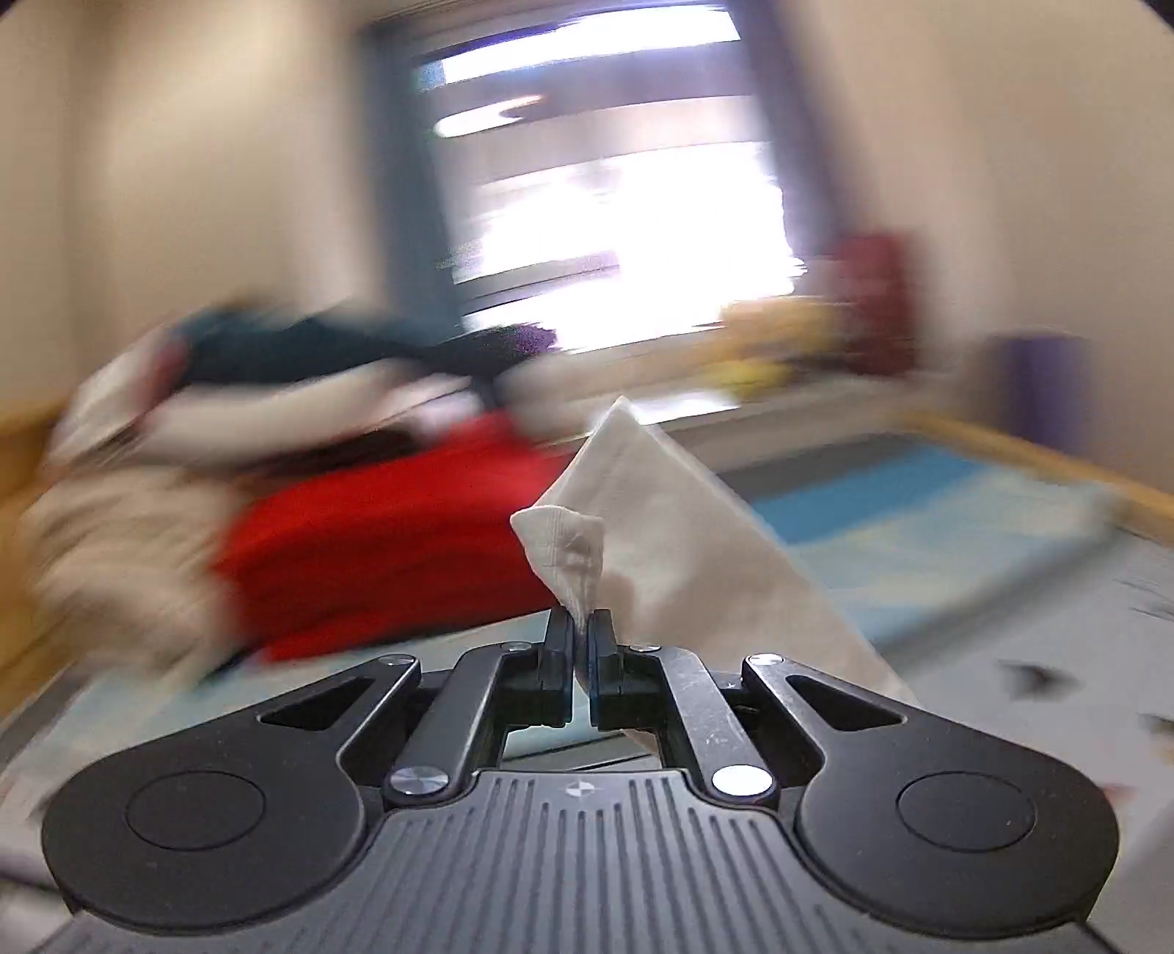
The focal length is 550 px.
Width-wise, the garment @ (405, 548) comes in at 0.25 metres.
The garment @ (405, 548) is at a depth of 0.70 metres.
